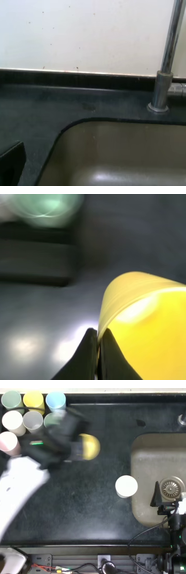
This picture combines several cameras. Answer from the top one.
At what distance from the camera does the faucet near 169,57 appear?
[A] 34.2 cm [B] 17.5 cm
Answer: A
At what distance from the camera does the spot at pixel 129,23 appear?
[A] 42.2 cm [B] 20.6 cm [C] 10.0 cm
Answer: A
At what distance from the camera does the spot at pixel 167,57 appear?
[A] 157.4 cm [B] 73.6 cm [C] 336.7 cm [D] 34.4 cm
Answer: D
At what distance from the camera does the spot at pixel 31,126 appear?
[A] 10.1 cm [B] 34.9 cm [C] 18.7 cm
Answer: B
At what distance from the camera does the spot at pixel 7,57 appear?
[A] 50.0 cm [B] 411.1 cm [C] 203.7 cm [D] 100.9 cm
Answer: A
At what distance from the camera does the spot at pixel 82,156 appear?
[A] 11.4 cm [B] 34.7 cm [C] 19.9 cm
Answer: B
